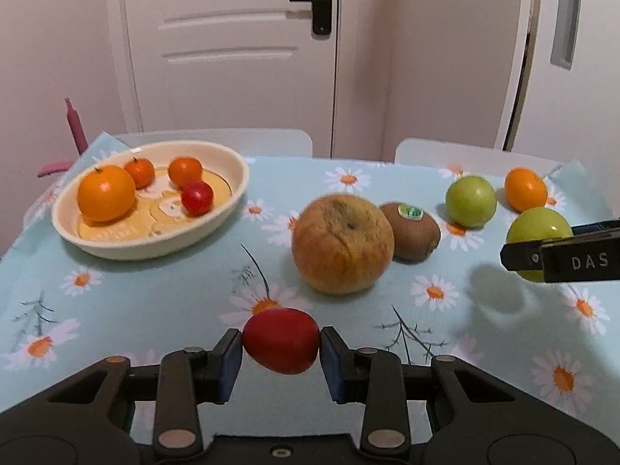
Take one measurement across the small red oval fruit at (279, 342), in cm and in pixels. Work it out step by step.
True size ≈ 2.8 cm
Opposite edges: (269, 370), (292, 308)
Apparent size = √((292 - 269)² + (370 - 308)²) = 66 px
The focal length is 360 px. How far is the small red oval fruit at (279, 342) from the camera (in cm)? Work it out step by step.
Depth = focal length × true size / apparent size = 360 × 2.8 / 66 = 15.3 cm
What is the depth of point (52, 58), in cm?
75.1
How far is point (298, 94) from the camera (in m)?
1.182
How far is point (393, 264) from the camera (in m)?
0.283
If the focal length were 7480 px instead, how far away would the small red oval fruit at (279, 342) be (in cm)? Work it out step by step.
Depth = focal length × true size / apparent size = 7480 × 2.8 / 66 = 317.3 cm
